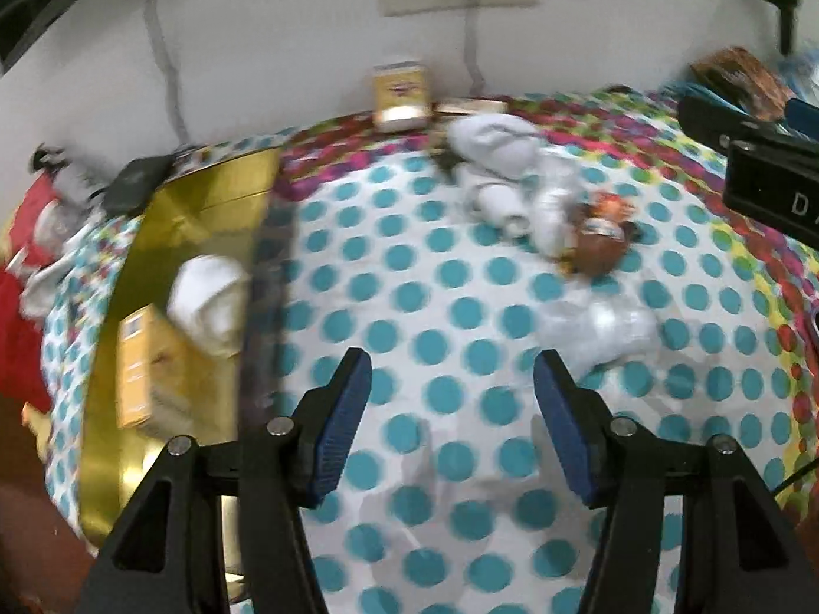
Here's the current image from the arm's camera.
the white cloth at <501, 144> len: 6.5 centimeters
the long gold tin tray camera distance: 31.2 centimeters
